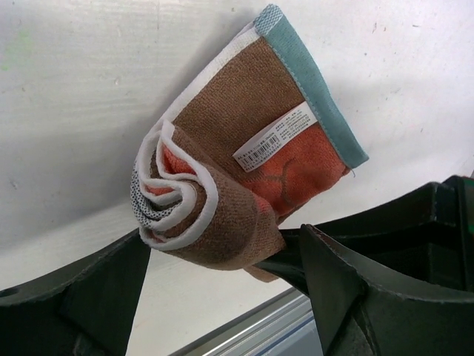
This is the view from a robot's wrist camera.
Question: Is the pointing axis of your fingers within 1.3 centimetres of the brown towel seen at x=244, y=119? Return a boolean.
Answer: False

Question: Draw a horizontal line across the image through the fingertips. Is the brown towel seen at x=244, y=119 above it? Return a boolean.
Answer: True

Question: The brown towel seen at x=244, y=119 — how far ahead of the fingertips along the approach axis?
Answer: 5.9 centimetres

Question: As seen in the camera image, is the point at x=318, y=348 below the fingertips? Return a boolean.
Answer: True

